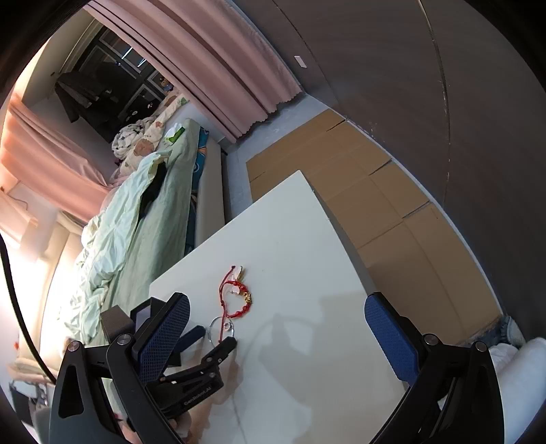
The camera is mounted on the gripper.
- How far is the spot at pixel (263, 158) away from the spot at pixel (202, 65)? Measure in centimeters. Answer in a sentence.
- The straight-line distance between the spot at pixel (263, 158) and the spot at pixel (202, 65) is 83.8cm.
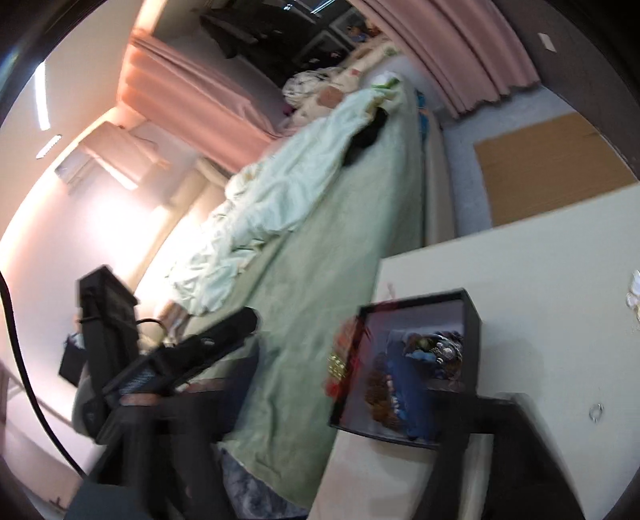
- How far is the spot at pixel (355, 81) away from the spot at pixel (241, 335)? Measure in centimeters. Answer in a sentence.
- The straight-line distance between the spot at pixel (355, 81) and the spot at pixel (241, 335) is 169.7cm.
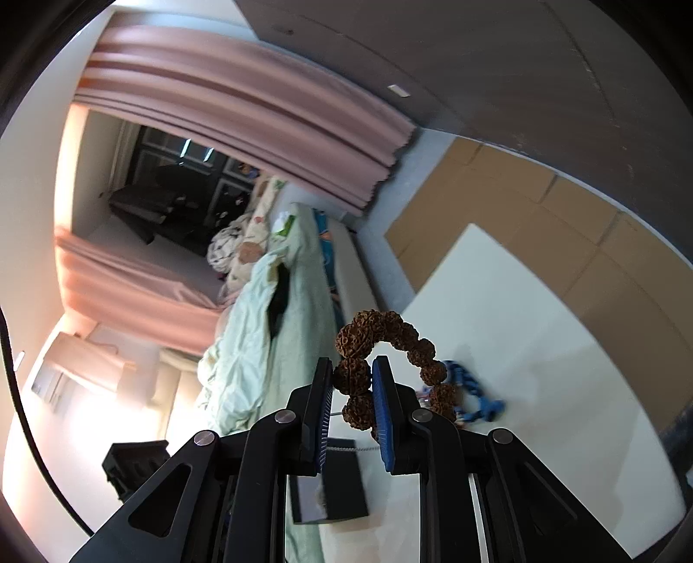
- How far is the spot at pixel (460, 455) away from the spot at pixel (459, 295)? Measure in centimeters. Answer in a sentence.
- The straight-line distance between the spot at pixel (460, 455) and the spot at pixel (459, 295) is 22.7cm.
